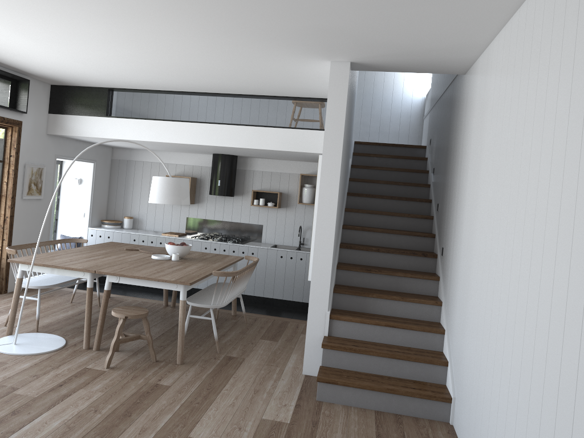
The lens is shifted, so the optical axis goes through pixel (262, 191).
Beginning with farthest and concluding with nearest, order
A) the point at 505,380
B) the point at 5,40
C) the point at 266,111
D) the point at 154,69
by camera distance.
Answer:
the point at 266,111 → the point at 154,69 → the point at 5,40 → the point at 505,380

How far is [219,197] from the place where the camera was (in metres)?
8.55

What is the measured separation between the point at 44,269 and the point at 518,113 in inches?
168

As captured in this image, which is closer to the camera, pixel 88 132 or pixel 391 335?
pixel 391 335

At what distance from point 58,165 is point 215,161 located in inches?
105

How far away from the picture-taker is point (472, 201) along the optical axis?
382cm

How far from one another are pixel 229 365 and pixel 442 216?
2.60 meters

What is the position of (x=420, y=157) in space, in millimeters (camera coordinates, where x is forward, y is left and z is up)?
(6771, -2117, 461)

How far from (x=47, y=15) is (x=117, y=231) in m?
4.85

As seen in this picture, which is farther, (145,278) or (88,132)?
(88,132)

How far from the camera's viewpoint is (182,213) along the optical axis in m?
8.68

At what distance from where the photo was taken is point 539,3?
263 cm

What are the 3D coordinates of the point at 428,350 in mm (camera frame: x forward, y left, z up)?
(4356, -1431, -1370)

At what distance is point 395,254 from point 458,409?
185 centimetres

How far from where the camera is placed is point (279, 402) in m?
3.92

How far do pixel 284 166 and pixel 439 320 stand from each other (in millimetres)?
4249

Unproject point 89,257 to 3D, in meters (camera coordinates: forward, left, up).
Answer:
(5.40, 1.85, -0.70)

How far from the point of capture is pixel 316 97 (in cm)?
631

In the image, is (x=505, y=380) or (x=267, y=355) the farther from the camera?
(x=267, y=355)

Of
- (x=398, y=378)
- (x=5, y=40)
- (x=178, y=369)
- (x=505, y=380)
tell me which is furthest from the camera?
(x=5, y=40)

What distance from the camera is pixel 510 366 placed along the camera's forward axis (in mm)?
2565

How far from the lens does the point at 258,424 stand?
353 centimetres

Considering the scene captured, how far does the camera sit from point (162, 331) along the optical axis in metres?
5.51
